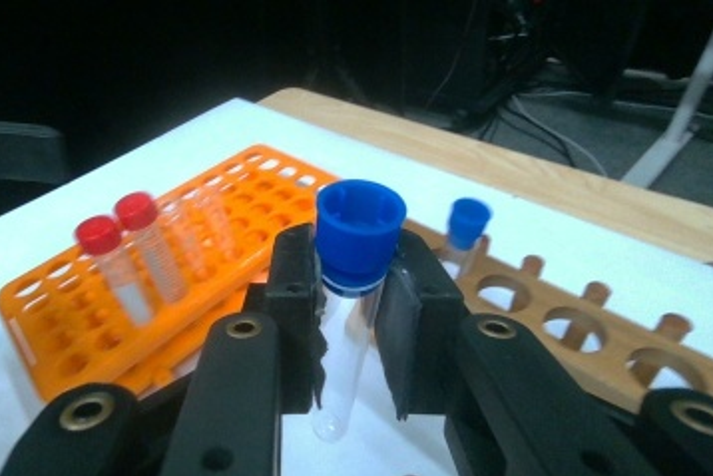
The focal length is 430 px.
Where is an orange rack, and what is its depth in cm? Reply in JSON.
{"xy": [80, 343], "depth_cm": 25.2}
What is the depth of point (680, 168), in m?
1.302
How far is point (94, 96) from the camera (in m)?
1.025
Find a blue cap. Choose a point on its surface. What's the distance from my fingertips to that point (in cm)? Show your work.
Where the fingertips would meet: pixel (336, 263), depth ≈ 11.2 cm
Blue cap: pixel (359, 206), depth ≈ 8.3 cm
Forward = object depth - fingertip depth = 8.3 - 11.2 = -2.9 cm
Right of the fingertips ≈ 0.2 cm
Down from the fingertips ≈ -1.3 cm
Distance = √(forward² + right² + down²) = √((-2.9)² + 0.2² + (-1.3)²) = 3.2 cm
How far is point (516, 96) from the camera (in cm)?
180.5
